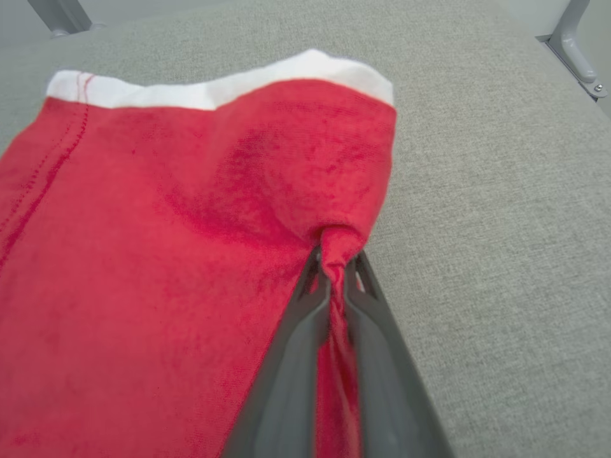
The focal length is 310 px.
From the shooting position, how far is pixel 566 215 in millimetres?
160

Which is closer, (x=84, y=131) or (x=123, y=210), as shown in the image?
(x=123, y=210)

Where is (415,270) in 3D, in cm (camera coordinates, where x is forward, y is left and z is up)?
(15.0, -5.4, -2.0)

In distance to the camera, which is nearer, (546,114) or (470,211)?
(470,211)

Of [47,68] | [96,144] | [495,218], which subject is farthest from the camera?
[47,68]

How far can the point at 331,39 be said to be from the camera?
0.803ft

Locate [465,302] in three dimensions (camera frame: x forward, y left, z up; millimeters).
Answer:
(141, -75, -34)

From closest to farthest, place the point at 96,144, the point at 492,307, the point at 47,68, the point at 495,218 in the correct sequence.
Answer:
1. the point at 492,307
2. the point at 495,218
3. the point at 96,144
4. the point at 47,68

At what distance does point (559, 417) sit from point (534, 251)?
0.244ft

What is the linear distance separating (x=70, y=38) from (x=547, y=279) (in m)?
0.401

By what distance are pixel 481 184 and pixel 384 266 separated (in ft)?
0.256

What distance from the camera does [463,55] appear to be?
0.230 meters

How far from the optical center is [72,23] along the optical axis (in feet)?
1.738

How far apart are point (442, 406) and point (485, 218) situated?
0.314 feet

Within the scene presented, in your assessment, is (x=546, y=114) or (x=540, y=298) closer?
(x=540, y=298)

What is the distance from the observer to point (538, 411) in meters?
0.119

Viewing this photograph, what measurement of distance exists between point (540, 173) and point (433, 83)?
0.095 meters

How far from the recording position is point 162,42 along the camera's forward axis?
25.6 centimetres

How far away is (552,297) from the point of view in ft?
0.457

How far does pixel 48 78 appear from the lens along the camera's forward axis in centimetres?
24.1

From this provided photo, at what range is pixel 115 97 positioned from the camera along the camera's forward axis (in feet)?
0.678

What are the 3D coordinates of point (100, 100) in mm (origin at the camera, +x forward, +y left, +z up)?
(206, 131, 83)

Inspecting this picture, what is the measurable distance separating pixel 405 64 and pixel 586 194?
0.147m
